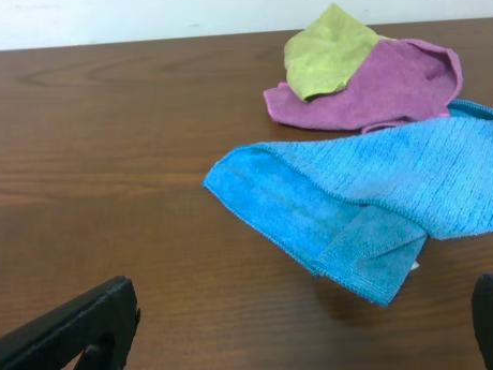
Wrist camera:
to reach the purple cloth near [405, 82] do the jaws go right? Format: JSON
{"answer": true}

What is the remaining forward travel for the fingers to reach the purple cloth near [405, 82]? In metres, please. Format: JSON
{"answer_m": 0.279}

